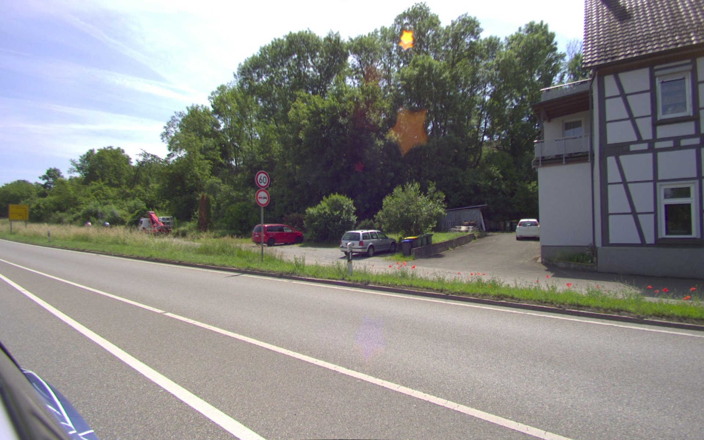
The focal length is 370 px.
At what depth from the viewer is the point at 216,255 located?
16.4 metres

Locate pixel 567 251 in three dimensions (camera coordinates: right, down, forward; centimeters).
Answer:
(961, 137, 1589)

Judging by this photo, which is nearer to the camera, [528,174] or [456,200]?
[456,200]

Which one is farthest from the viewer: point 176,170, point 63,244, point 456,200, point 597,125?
point 176,170

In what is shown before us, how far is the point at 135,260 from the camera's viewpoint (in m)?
16.8

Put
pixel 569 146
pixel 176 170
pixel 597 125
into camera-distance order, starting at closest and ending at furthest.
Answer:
pixel 597 125 → pixel 569 146 → pixel 176 170

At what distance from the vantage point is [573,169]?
54.5ft

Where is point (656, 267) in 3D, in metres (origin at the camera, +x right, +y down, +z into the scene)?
(11.37, 1.73, 13.43)

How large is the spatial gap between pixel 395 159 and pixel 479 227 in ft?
35.7

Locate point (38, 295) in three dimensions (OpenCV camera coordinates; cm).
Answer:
(-681, 164, 808)

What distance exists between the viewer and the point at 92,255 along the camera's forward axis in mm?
20013

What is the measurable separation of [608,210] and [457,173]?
24410 millimetres

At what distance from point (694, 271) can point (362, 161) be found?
2817 centimetres

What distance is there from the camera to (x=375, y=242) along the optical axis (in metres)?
20.9

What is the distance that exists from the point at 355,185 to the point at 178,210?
3157 centimetres

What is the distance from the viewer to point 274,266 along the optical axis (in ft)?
37.3

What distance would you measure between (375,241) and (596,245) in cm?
1049

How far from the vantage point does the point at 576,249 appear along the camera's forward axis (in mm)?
16507

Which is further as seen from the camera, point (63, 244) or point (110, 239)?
point (63, 244)

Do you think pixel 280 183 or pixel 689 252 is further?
pixel 280 183

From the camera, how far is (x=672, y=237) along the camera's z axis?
13289 millimetres

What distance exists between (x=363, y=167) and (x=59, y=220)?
62692 millimetres

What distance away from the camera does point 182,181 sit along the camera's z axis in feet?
185
